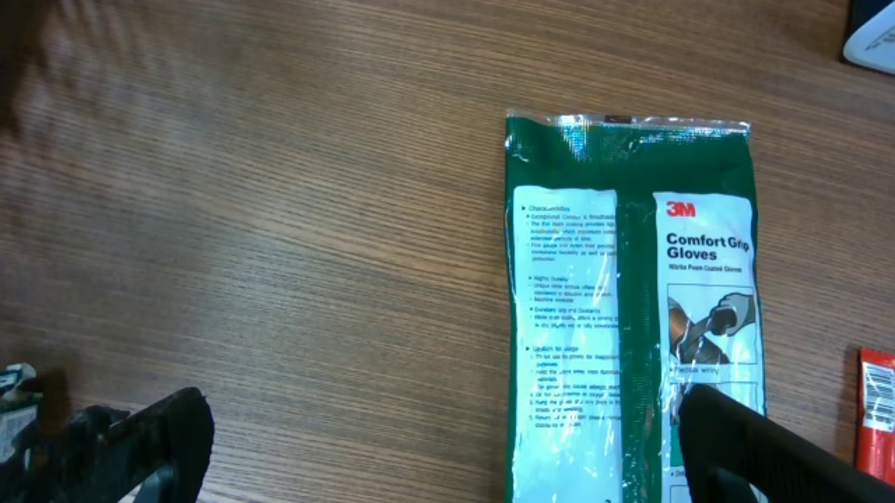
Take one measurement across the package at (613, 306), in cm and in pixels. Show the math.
Physical size ≈ 12.7 cm
Edges: (512, 307), (759, 306)
Size in pixels = √((759 − 512)² + (307 − 306)²) = 247 px
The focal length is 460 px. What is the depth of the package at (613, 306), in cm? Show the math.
Depth = focal length × physical size ÷ size in pixels = 460 × 12.7 ÷ 247 = 23.7 cm
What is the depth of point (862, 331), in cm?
24.3
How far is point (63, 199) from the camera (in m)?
0.229
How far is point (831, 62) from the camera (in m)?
0.262
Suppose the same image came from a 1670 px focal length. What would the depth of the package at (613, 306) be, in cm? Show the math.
Depth = focal length × physical size ÷ size in pixels = 1670 × 12.7 ÷ 247 = 85.9 cm
